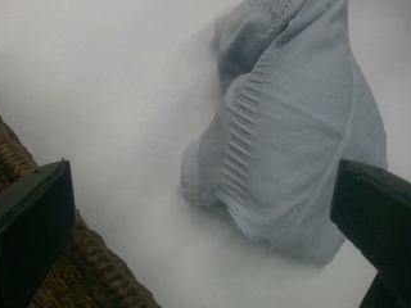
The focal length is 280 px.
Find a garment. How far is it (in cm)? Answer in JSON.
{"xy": [293, 127], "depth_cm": 16.4}
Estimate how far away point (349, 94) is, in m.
0.17
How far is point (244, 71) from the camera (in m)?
0.24
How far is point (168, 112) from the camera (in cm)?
27.0
